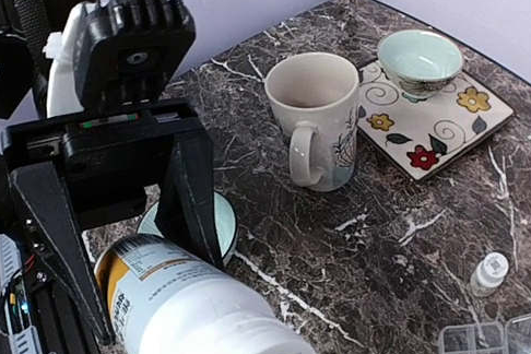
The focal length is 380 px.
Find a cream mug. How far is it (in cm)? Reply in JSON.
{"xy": [313, 115], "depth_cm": 32.1}
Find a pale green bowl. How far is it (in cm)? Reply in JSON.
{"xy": [420, 57], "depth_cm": 45.7}
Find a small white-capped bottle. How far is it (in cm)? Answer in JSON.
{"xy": [491, 269], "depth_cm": 28.1}
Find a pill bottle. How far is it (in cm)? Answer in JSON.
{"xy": [193, 318], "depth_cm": 10.3}
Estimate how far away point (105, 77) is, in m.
0.116
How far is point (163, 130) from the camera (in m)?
0.173
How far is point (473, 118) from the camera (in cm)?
42.1
